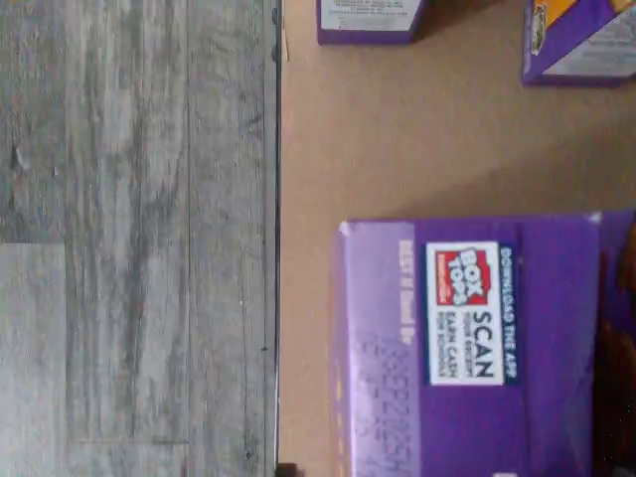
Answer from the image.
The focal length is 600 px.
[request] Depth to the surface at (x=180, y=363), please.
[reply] 37.7 centimeters.
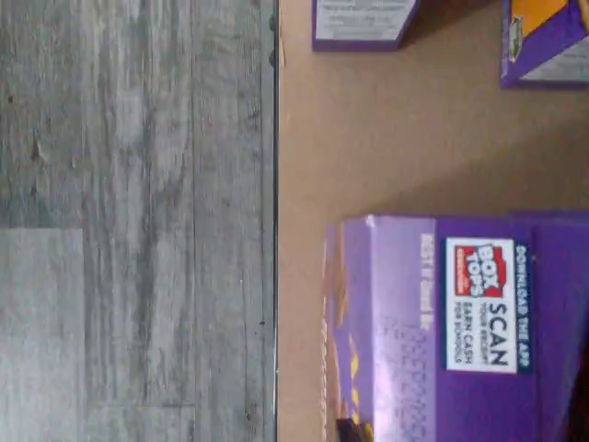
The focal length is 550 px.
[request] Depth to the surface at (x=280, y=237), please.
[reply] 31.6 centimeters.
